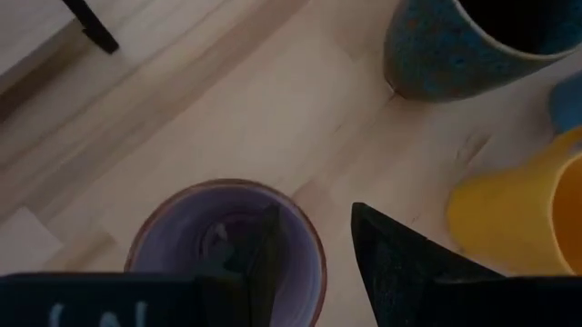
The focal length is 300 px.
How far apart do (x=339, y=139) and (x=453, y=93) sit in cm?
9.1

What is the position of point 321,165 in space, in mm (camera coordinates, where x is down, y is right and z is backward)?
(0, 24, -247)

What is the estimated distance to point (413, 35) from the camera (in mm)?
192

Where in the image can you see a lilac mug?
(218, 250)

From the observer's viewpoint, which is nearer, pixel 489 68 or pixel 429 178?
pixel 489 68

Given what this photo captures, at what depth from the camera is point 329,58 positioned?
0.855 ft

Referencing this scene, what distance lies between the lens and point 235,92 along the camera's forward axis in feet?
0.800

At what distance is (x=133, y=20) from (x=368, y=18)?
20.4 centimetres

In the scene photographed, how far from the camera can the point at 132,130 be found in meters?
0.227

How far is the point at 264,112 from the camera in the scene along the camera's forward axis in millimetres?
245

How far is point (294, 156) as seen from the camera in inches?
9.61

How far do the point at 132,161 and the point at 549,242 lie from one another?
0.276 meters

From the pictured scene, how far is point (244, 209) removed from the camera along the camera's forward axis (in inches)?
5.61

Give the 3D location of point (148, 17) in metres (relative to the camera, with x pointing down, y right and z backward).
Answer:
(-0.122, -0.119, -0.240)

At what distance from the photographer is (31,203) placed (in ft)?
0.686

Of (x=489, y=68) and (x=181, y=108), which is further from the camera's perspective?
(x=181, y=108)

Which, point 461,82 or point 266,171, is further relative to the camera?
point 266,171

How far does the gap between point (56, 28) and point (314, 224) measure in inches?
8.74
